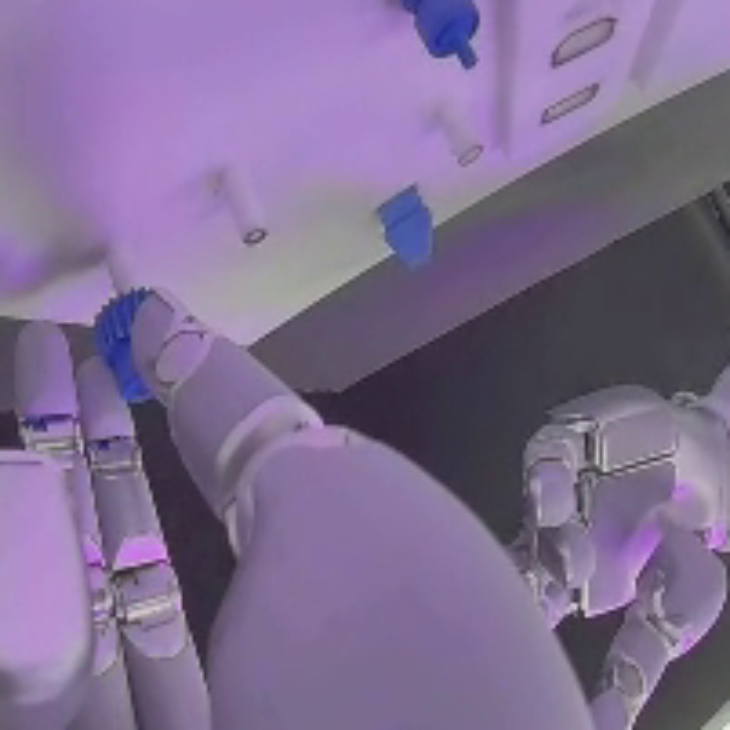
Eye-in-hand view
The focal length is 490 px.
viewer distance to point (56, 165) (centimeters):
10
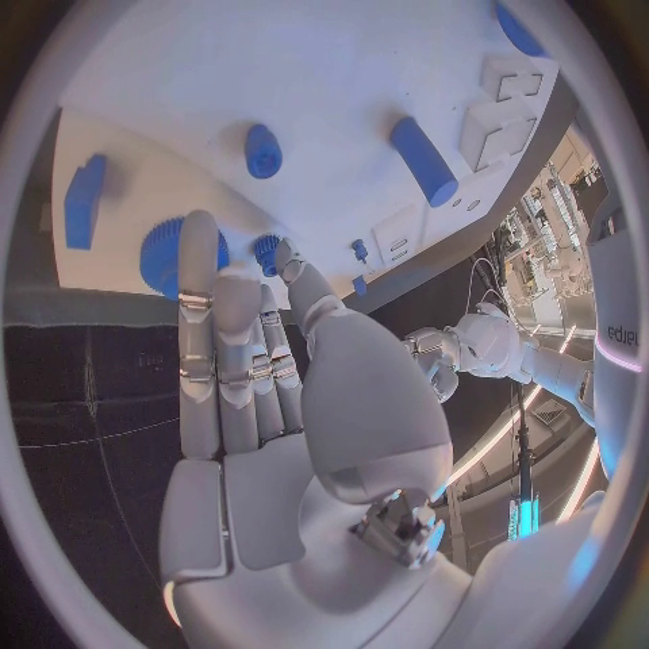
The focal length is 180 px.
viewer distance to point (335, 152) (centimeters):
7
